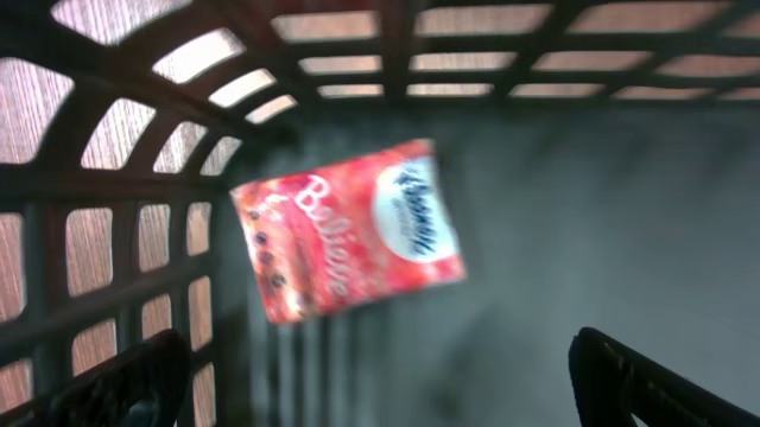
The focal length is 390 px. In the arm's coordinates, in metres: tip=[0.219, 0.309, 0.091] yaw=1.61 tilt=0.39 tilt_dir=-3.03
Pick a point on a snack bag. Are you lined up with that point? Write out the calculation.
Snack bag: at (349, 230)
Where the gripper would land: (383, 288)
Gap right in the picture ≈ -0.013 m
Gap up in the picture ≈ 0.024 m
Picture right, in the arm's axes = (cos(yaw), sin(yaw)) = (cos(1.61), sin(1.61)) = (-0.039, 0.999)
Picture up, in the arm's axes = (-sin(yaw), cos(yaw)) = (-0.999, -0.039)
Move = gap right * picture right + gap up * picture up = -0.013 * (-0.039, 0.999) + 0.024 * (-0.999, -0.039) = (-0.023, -0.014) m
New position = tip + move = (0.219, 0.309) + (-0.023, -0.014) = (0.196, 0.295) m
Distance to move = sqrt((-0.023)^2 + (-0.014)^2) = 0.027 m
Lined up (within 0.02 m)? 0.027 >= 0.02, so no
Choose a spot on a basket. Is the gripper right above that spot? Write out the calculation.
Basket: at (600, 171)
Where the gripper would land: (383, 288)
Gap right in the picture ≈ 0.090 m
Gap up in the picture ≈ 0.049 m
Picture right, in the arm's axes = (cos(yaw), sin(yaw)) = (cos(1.61), sin(1.61)) = (-0.039, 0.999)
Picture up, in the arm's axes = (-sin(yaw), cos(yaw)) = (-0.999, -0.039)
Move = gap right * picture right + gap up * picture up = 0.090 * (-0.039, 0.999) + 0.049 * (-0.999, -0.039) = (-0.052, 0.088) m
New position = tip + move = (0.219, 0.309) + (-0.052, 0.088) = (0.167, 0.397) m
Distance to move = sqrt((-0.052)^2 + 0.088^2) = 0.102 m
Lined up (within 0.02 m)? 0.102 >= 0.02, so no
